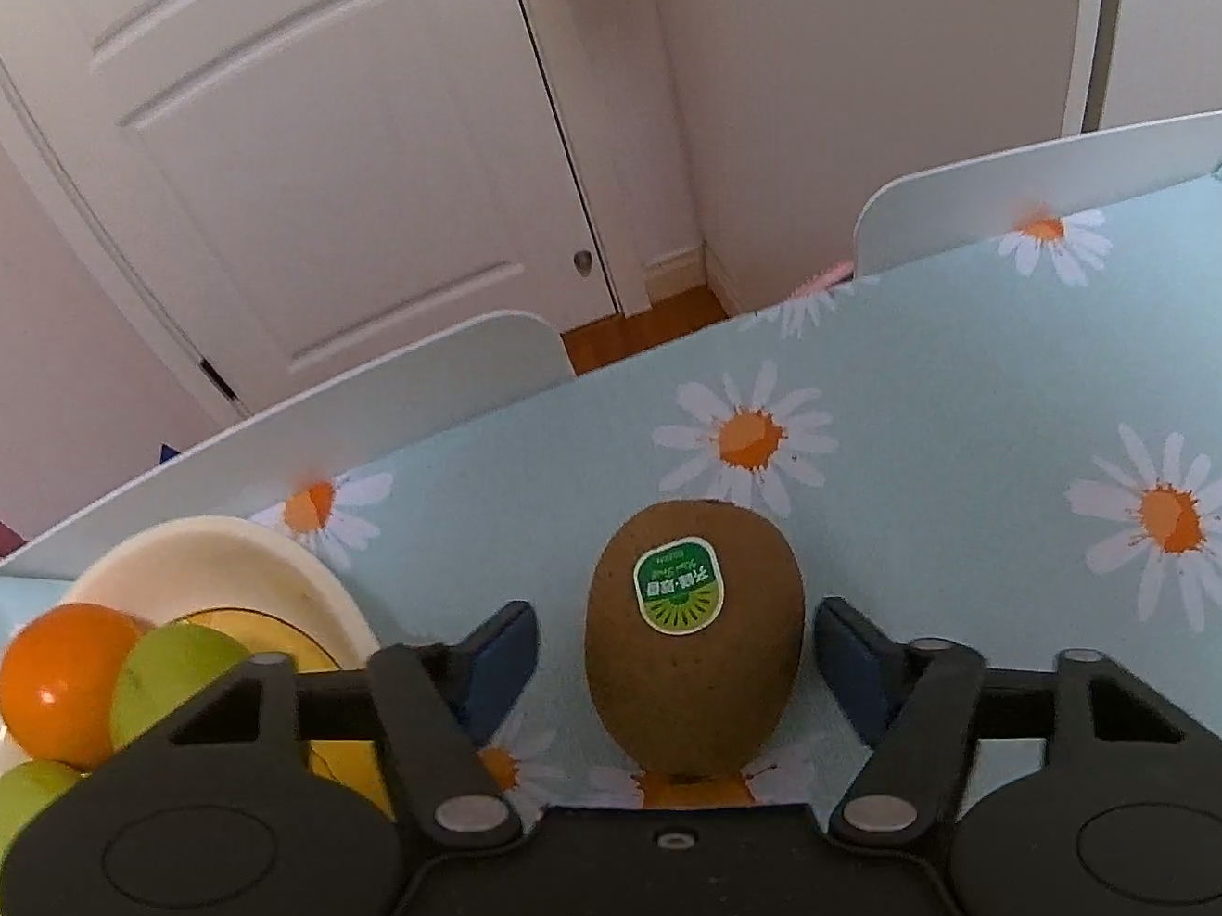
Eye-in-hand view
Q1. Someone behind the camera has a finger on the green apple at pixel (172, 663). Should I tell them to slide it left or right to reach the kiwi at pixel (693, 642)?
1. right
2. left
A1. 1

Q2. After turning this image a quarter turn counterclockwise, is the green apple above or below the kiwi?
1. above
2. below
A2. 2

